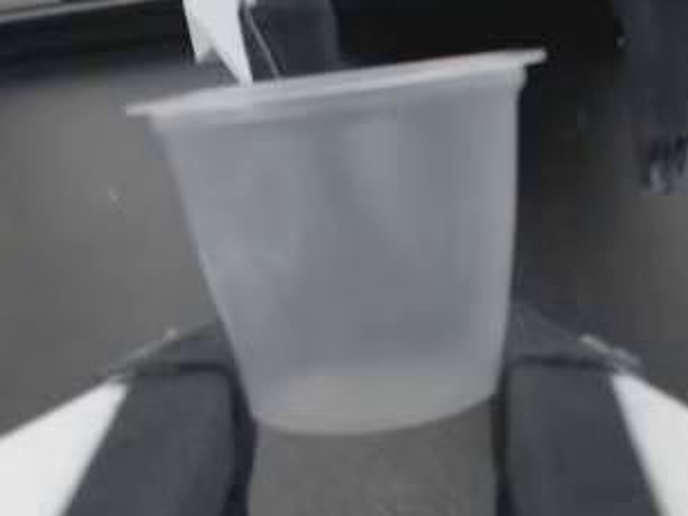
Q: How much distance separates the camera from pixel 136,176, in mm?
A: 544
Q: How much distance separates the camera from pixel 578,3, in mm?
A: 607
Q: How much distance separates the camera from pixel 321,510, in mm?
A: 364
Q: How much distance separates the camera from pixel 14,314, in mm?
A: 472
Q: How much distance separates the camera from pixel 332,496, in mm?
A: 367
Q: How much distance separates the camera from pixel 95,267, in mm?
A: 490
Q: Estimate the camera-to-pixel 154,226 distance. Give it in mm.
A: 508
